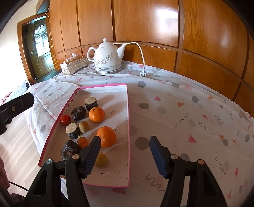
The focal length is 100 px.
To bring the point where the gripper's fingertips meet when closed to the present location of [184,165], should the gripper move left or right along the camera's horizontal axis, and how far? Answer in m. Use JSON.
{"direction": "right", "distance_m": 0.047}

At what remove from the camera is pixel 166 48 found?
0.371 meters

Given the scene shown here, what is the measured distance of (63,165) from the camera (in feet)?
0.206

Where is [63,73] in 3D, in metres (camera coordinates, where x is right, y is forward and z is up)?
(-0.447, 0.574, 0.274)

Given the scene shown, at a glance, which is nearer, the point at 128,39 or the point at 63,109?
the point at 63,109

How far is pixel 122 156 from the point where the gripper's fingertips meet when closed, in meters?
0.066

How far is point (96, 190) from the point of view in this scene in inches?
4.88

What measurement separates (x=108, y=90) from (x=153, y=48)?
1.054ft

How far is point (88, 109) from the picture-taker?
26.7 cm

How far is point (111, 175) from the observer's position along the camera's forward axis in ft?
0.474

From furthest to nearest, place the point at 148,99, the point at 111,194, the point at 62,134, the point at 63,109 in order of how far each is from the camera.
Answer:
the point at 148,99, the point at 63,109, the point at 62,134, the point at 111,194

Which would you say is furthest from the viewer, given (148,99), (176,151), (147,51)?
(147,51)

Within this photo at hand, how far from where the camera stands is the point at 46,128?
0.734 feet

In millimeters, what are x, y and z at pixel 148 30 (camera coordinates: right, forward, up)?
(120, 348, 395)

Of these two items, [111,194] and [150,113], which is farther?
[150,113]

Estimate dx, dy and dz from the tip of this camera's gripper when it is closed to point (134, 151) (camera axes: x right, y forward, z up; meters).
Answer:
(0.018, 0.053, -0.045)

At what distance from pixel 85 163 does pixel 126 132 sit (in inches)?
5.95

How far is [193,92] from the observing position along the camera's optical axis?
0.998 feet

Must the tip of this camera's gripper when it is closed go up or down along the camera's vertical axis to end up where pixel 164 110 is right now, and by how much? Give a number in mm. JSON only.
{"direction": "up", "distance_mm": 38}

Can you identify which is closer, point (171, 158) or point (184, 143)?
point (171, 158)

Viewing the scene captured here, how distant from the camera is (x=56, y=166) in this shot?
0.059 m

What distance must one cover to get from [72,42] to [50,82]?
1.579ft

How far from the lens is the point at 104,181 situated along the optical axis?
0.136 metres

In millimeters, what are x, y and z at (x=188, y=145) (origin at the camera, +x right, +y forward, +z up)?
(149, 183, -82)

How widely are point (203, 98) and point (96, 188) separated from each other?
43.3 cm

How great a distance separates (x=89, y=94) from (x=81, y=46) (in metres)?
0.636

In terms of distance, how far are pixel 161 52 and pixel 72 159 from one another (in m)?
0.519
